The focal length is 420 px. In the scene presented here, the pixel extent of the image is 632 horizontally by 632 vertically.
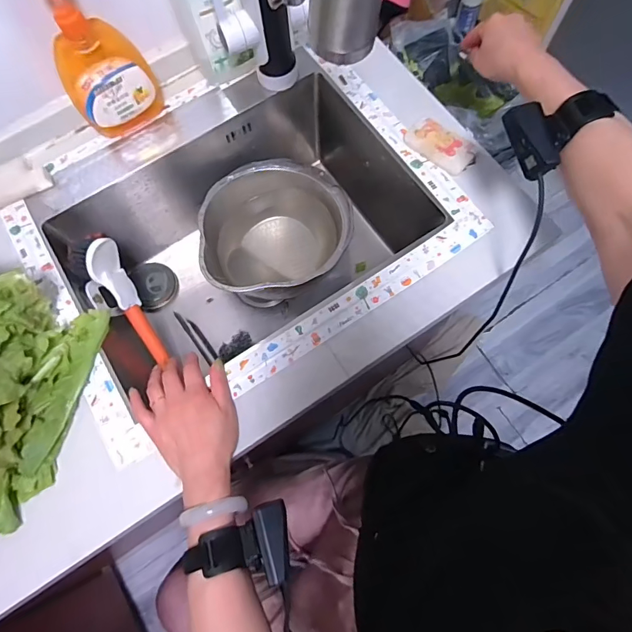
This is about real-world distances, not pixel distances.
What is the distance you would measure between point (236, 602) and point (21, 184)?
22.61 inches

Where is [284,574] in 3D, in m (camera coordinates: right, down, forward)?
(-0.029, 0.239, 0.387)

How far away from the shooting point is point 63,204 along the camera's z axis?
566 mm

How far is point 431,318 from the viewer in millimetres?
493

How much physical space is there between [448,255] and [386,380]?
72.5 centimetres

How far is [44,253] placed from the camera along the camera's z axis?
54.2cm

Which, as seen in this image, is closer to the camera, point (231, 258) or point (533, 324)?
point (231, 258)

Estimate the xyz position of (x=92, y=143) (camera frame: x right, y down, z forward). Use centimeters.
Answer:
(-31.9, -24.6, 59.3)

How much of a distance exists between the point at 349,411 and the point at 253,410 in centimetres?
76.3

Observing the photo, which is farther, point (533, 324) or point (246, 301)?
point (533, 324)

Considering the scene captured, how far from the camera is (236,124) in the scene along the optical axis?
2.028 feet

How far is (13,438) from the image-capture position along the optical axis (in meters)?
0.43

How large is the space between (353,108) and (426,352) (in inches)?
32.75

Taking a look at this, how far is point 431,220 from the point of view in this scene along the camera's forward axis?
0.56 metres

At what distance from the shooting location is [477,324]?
4.076 feet

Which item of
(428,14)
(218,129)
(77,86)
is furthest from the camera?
(428,14)

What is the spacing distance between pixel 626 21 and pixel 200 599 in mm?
1426

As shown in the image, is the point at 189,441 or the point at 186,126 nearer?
the point at 189,441

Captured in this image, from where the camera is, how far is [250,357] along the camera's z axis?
491mm

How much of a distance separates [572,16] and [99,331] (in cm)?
136.6

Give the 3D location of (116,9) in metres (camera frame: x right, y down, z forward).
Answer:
(-0.258, -0.397, 0.537)

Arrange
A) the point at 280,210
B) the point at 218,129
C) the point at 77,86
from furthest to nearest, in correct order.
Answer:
the point at 280,210 → the point at 218,129 → the point at 77,86

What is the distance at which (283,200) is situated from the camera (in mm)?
678
